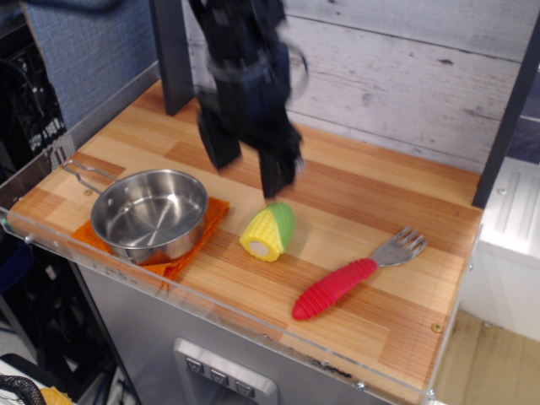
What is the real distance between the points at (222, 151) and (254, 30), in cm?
11.9
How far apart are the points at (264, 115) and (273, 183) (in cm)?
4.8
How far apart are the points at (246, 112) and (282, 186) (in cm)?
7.2
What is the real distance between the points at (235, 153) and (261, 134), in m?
0.080
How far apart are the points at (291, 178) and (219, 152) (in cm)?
6.2
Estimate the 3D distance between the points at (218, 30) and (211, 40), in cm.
1.0
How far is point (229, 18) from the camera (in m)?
0.295
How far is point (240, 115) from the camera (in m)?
0.344
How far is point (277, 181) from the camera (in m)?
0.364
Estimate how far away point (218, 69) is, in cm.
31.7
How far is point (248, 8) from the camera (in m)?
0.296
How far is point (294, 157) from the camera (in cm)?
34.8
